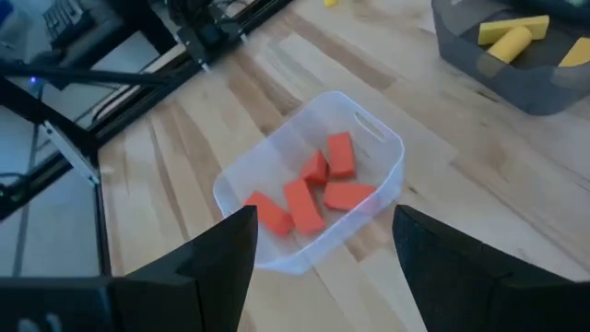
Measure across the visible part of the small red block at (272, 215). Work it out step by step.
Actual size ≈ 6.9 cm
Endpoints: (250, 196), (289, 230)
Size in pixels = √((289 - 250)² + (230 - 196)²) = 52 px
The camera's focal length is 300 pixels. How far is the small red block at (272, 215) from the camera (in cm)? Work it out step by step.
Depth = focal length · actual size / size in pixels = 300 · 6.9 / 52 = 39.8 cm
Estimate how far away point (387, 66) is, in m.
0.465
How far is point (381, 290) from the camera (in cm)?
30.9
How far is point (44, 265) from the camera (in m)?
0.534
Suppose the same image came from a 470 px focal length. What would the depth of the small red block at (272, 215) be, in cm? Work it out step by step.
Depth = focal length · actual size / size in pixels = 470 · 6.9 / 52 = 62.4 cm
